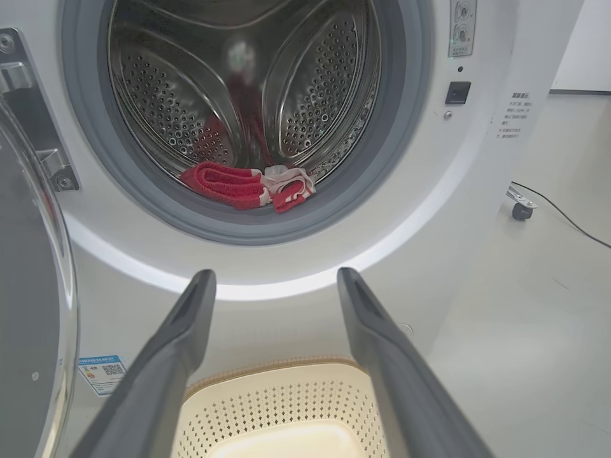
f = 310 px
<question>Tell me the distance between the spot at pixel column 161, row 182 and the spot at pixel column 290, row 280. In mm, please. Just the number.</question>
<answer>177</answer>
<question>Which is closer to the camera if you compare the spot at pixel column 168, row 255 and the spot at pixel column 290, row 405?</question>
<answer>spot at pixel column 168, row 255</answer>
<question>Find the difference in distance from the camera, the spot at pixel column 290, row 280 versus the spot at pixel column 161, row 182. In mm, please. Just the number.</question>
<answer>81</answer>
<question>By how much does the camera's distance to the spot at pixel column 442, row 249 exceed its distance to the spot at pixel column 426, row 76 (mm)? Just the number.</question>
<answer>69</answer>
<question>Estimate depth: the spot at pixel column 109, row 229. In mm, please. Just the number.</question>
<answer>274</answer>
